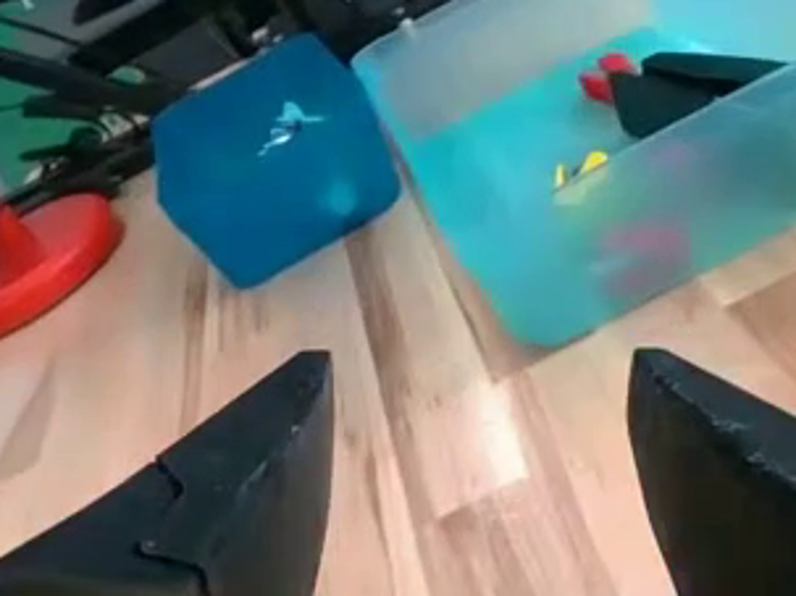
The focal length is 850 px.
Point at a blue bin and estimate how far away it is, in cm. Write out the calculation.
Location: (277, 174)
Opposite edges: (172, 219), (368, 107)
Apparent size = sqrt((368 - 172)**2 + (219 - 107)**2) = 226 px
Physical size ~ 11.9 cm
Distance from the camera = focal length * physical size / apparent size = 850 * 11.9 / 226 = 44.8 cm
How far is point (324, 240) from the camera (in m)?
0.479
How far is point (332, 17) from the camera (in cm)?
72.4
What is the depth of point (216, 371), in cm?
42.5
